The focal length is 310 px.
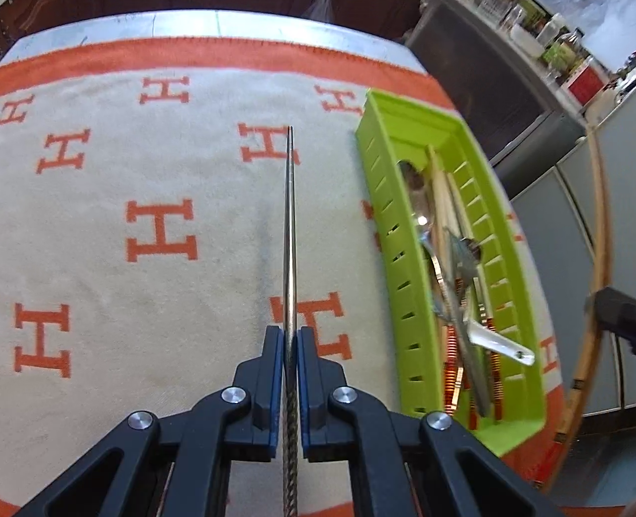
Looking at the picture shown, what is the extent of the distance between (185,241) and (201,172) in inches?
2.21

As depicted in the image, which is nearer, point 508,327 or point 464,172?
point 508,327

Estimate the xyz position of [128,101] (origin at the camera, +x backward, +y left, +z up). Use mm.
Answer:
(-208, 166, 141)

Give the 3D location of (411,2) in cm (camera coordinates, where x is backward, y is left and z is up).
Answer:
(-72.8, -34.4, 85.3)

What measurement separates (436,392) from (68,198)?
0.885ft

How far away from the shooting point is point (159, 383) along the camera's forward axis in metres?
0.145

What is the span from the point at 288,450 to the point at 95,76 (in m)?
0.352

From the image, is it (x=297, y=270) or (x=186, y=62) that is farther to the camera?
(x=186, y=62)

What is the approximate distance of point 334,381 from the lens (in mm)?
87

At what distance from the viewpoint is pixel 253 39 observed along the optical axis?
0.976ft

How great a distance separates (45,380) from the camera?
0.382 ft

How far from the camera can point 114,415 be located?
12.7cm

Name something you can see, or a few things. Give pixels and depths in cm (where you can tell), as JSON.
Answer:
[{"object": "cream cloth", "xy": [210, 258], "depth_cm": 18.4}, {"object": "metal chopstick", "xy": [290, 238]}, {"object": "green tray", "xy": [391, 258], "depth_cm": 21.3}]

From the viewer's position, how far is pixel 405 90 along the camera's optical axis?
1.146 ft

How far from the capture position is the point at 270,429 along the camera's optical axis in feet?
0.230

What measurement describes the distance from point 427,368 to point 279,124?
22.2cm

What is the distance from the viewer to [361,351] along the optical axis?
7.61 inches
